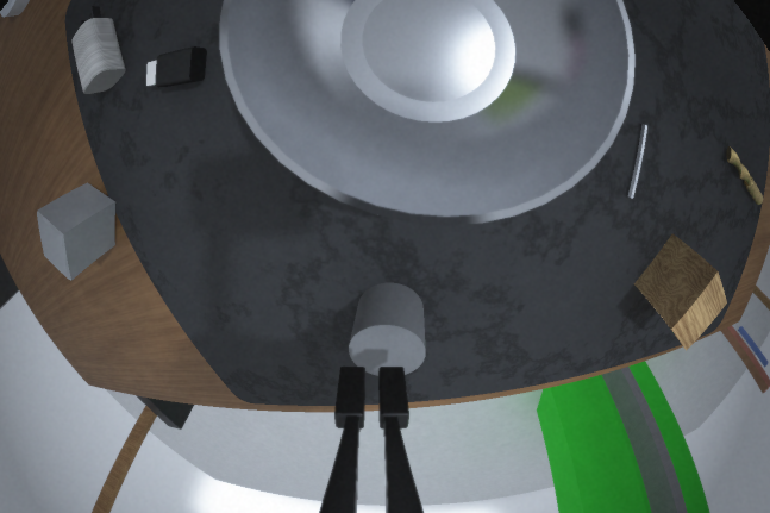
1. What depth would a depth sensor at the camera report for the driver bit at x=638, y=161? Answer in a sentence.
It's 3.6 inches away.
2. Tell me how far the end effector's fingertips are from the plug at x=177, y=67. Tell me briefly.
6.6 inches away.
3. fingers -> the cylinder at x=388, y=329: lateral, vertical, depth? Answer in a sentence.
The fingertips need to go 0.3 inches to the right, 0.5 inches up and 0.6 inches forward.
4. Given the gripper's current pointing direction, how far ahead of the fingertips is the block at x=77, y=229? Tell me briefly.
Something like 0.9 inches.
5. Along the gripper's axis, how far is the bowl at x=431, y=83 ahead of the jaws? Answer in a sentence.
It's 1.1 inches.
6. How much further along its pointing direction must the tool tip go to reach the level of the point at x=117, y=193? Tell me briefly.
2.3 inches ahead.
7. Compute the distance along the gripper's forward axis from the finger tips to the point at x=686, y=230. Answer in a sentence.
That'd be 0.8 inches.
